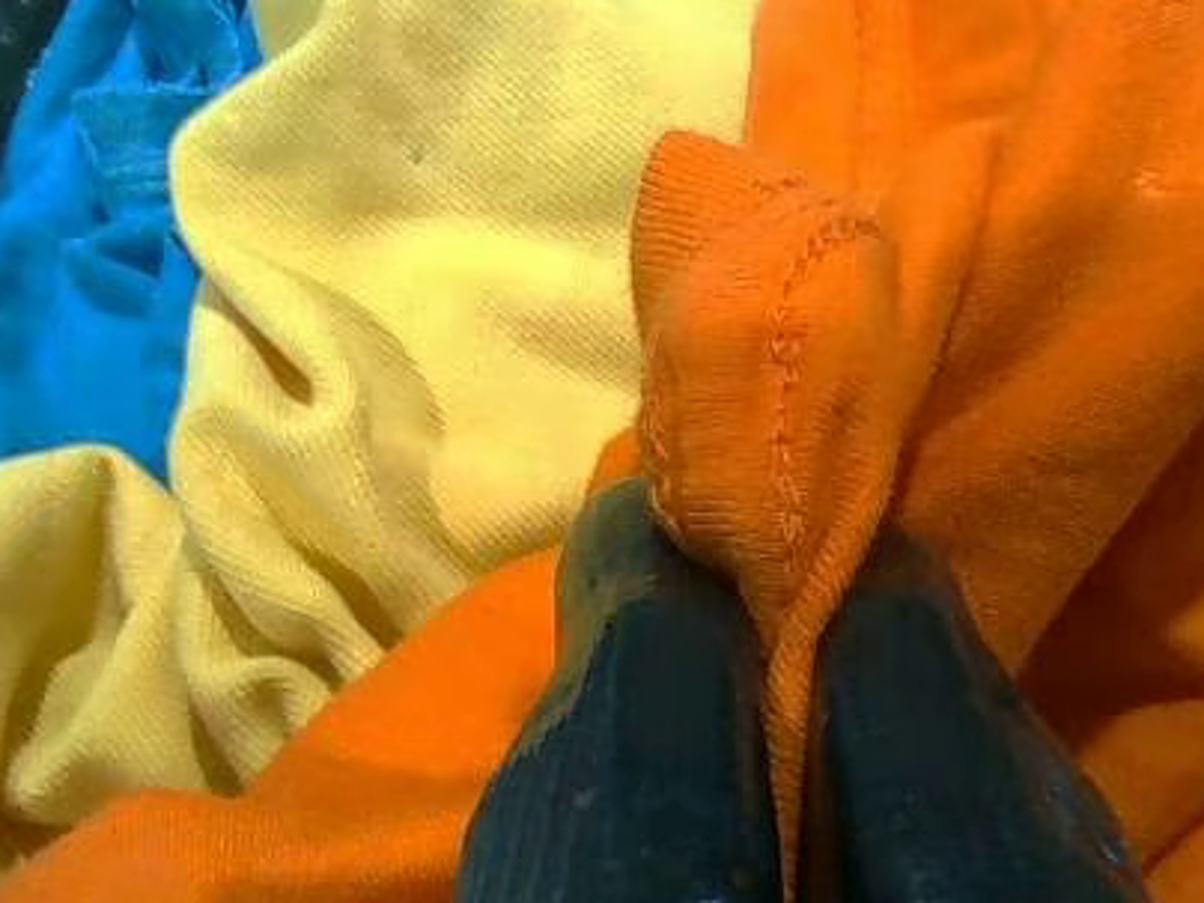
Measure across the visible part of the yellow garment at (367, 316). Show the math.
Actual span ≈ 6.6 cm
Endpoints: (174, 194), (594, 460)
Span in the image = √((594 - 174)² + (460 - 194)²) = 497 px
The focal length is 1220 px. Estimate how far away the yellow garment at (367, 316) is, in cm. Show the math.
Depth = focal length × actual span / span in the image = 1220 × 6.6 / 497 = 16.2 cm
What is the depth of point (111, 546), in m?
0.160
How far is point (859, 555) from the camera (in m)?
0.072
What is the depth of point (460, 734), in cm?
10.8
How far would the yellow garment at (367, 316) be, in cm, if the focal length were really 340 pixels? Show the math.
Depth = focal length × actual span / span in the image = 340 × 6.6 / 497 = 4.5 cm
